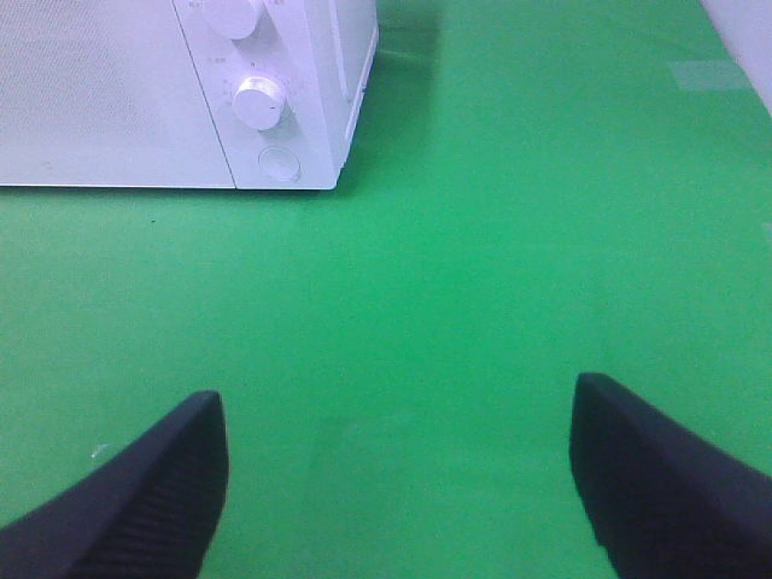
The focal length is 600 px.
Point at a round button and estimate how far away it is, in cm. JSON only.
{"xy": [232, 21], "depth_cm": 40.6}
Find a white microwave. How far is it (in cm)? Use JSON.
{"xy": [127, 93], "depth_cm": 47.7}
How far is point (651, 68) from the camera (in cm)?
67.0
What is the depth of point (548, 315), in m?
0.439
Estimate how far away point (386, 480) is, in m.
0.358
